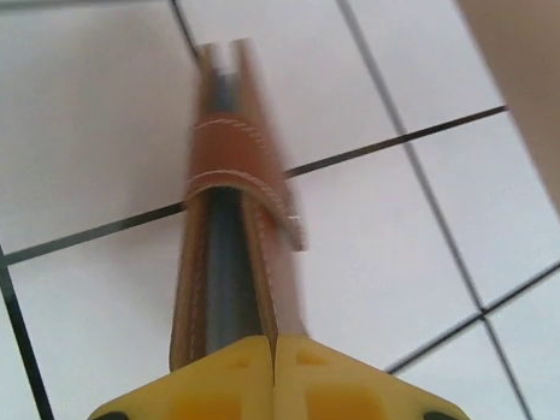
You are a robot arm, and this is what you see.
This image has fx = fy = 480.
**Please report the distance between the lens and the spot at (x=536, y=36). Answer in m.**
0.326 m

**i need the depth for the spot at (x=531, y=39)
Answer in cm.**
32.7 cm

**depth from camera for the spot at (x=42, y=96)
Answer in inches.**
7.2 in

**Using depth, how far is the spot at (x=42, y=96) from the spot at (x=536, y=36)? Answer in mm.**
316 mm

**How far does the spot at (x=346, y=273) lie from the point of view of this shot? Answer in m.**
0.223 m

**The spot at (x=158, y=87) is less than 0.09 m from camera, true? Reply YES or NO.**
NO

